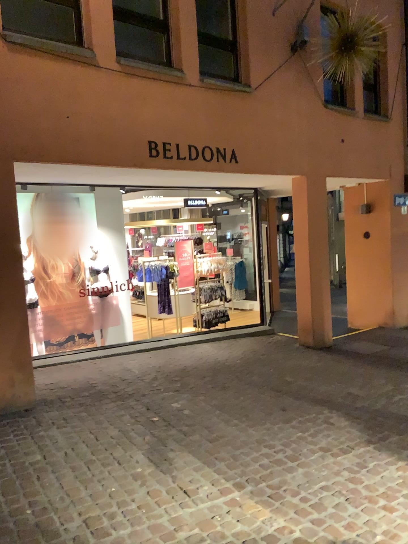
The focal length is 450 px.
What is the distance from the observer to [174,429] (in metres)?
3.64

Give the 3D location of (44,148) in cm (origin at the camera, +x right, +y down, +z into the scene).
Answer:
(-145, -107, 411)

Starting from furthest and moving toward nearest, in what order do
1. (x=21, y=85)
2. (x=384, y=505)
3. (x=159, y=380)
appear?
(x=159, y=380) > (x=21, y=85) > (x=384, y=505)

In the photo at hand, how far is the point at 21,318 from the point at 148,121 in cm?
242

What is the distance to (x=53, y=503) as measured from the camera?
256 cm

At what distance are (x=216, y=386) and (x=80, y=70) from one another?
3.43 meters

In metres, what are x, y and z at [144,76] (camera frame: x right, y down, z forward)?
(-0.62, -2.02, 4.80)

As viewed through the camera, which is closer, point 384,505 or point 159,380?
point 384,505

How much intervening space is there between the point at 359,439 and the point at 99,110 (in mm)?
3786

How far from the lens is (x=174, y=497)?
105 inches

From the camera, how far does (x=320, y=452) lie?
130 inches

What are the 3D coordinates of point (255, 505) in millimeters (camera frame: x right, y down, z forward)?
(301, 1388, 2609)

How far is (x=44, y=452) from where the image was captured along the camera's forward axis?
10.4 ft

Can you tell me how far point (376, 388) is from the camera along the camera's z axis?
15.4 feet

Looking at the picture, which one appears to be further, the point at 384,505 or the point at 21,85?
the point at 21,85

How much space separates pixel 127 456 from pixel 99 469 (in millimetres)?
244

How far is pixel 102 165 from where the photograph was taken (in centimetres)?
450

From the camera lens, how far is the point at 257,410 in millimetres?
4105

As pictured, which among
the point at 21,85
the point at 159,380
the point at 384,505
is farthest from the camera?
the point at 159,380

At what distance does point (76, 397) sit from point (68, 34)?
3.41 m

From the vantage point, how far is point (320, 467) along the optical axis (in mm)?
3080

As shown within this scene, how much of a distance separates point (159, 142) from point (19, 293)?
217 centimetres
